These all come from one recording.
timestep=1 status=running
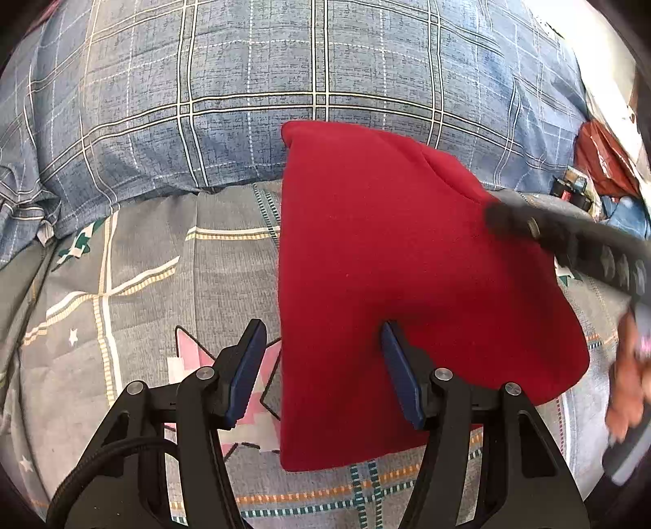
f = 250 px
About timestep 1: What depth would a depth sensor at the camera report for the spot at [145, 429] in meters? 0.048 meters
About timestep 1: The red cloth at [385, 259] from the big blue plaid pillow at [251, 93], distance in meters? 0.231 meters
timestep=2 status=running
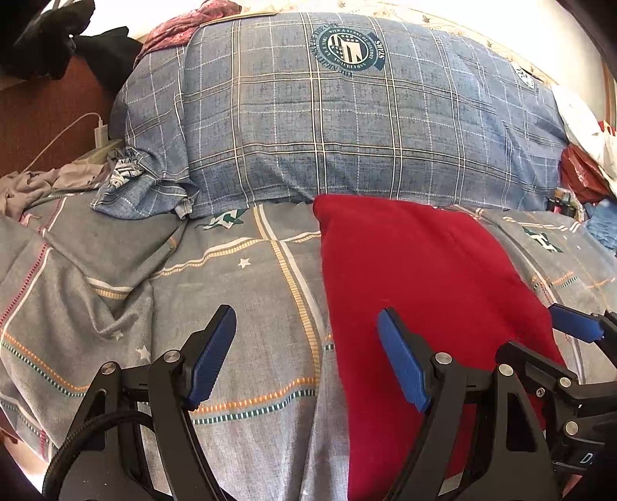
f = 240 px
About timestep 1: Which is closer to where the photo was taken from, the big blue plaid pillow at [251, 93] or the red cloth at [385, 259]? the red cloth
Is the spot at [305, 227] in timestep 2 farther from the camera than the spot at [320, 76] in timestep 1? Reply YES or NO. YES
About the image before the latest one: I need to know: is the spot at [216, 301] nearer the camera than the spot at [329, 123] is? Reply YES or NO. YES
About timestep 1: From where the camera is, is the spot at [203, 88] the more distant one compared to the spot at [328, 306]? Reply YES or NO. YES
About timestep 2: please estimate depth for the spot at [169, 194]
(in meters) 0.384 meters
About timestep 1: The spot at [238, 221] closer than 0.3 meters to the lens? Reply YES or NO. YES
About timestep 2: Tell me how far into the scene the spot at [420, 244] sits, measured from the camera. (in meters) 0.181 meters
